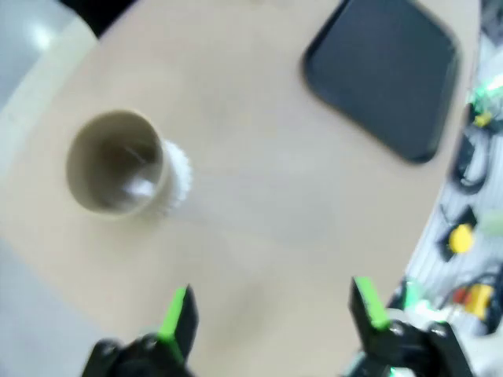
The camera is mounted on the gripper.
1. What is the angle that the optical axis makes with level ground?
Around 80 degrees.
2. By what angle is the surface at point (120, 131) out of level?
Around 89 degrees.
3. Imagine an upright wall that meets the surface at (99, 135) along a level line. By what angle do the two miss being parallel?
Around 3 degrees.
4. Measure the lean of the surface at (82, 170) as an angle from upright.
Around 3 degrees.
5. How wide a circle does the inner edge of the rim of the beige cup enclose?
Around 7.5 cm.
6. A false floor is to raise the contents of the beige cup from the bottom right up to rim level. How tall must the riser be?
Around 15.5 cm.
